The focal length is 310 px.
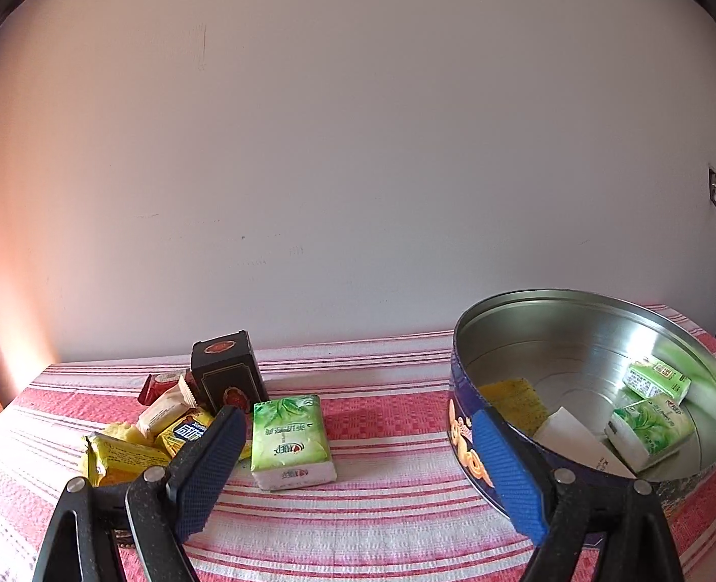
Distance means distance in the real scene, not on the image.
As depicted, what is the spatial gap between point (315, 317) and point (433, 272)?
14.8 cm

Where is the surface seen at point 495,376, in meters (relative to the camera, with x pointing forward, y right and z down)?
(0.261, 0.128, 0.076)

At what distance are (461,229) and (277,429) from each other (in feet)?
0.917

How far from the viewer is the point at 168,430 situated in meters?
0.200

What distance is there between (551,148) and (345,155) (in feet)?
0.833

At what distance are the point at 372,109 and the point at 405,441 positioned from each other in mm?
316

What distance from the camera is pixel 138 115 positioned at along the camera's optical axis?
274 mm

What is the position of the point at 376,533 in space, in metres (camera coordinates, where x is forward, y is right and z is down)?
(0.138, 0.011, 0.137)

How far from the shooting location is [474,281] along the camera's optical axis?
0.358m

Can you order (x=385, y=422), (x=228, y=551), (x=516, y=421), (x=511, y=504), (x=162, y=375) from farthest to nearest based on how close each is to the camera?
(x=162, y=375) > (x=385, y=422) > (x=516, y=421) > (x=228, y=551) > (x=511, y=504)

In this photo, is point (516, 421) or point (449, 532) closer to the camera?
point (449, 532)

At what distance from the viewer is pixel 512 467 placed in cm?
6.9

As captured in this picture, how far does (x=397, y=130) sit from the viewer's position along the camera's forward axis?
0.301 metres

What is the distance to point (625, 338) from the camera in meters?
0.250

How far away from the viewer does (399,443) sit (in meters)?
0.207

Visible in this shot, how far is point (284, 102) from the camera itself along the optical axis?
287mm

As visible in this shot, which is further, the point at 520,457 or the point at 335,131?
the point at 335,131

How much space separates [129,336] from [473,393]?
45.6 cm

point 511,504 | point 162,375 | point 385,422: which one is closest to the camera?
point 511,504

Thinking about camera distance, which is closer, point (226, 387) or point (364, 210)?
point (226, 387)

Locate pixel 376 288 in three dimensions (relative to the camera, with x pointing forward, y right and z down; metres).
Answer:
(0.359, 0.021, -0.002)

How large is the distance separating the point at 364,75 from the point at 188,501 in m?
0.366

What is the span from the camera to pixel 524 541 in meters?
0.113
